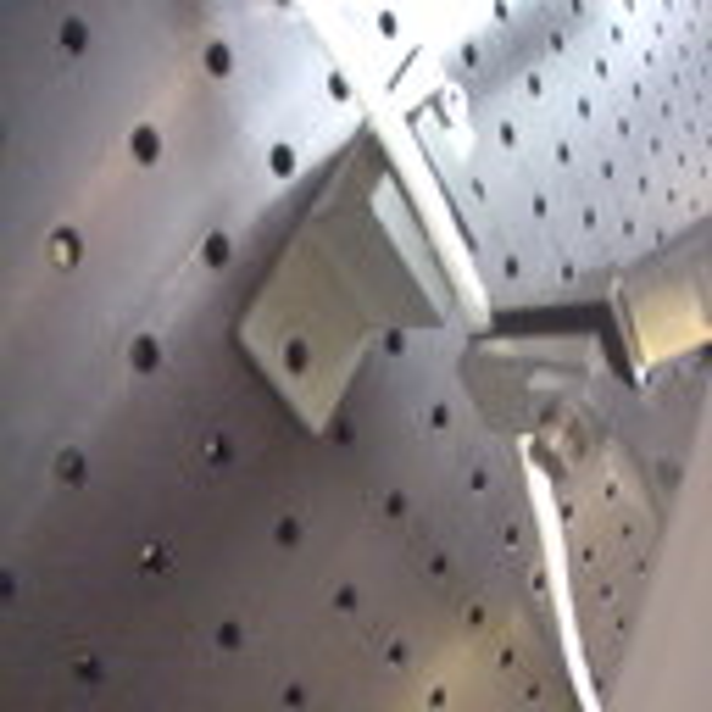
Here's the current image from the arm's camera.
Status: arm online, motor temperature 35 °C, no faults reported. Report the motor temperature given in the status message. 35 °C
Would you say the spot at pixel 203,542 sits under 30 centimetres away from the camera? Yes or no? Yes
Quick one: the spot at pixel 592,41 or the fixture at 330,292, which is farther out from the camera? spot at pixel 592,41
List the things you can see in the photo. A metal surface full of holes, angled metal brackets, a round fastener and white cable-like lengths are in view.
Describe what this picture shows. A blurry close-up shows metal brackets and white cable-like lengths in front of a grey metal surface dotted with rows of dark holes.
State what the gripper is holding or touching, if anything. No gripper can be clearly made out, so I can't tell whether it is holding or touching anything.
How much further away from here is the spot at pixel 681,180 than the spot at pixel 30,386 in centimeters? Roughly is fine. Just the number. 18
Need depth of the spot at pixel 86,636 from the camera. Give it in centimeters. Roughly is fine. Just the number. 12
